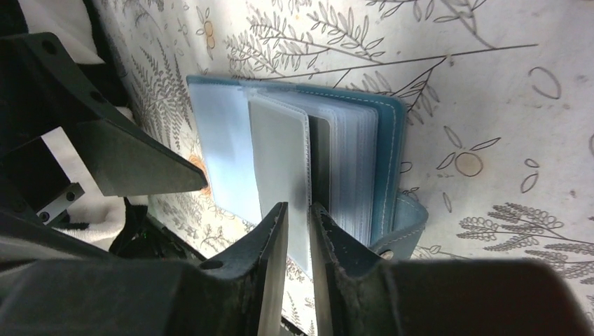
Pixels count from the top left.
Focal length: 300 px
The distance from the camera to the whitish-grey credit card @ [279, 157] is 15.6 centimetres.
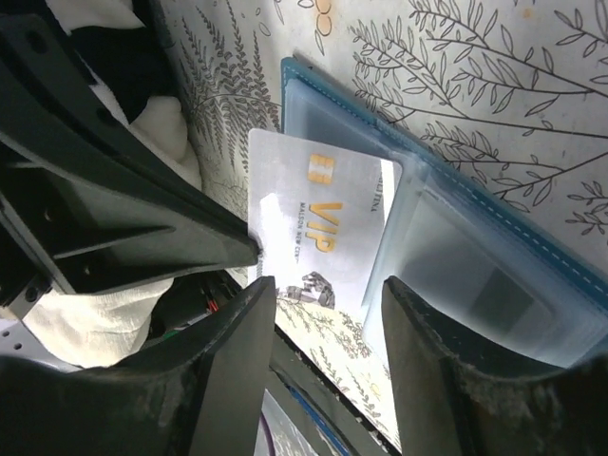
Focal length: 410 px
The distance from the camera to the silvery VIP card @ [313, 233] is 16.5 centimetres.
